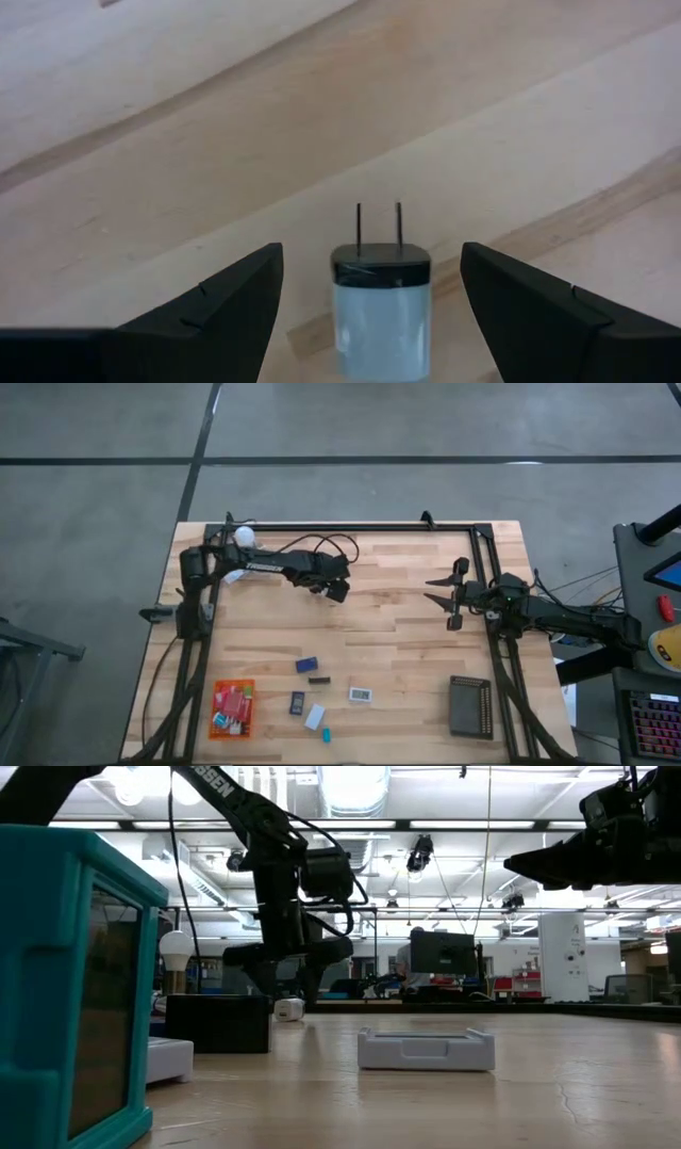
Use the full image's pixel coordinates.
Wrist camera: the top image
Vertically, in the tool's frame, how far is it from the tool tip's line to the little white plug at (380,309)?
Offset is 0.1 inches down.
